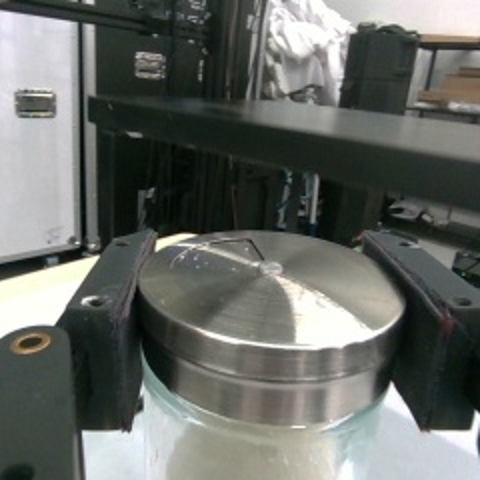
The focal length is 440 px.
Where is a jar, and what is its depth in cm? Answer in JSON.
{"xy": [273, 307], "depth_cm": 7.6}
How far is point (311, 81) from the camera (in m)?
2.620
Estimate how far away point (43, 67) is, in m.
1.651
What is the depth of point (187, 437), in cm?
7.5
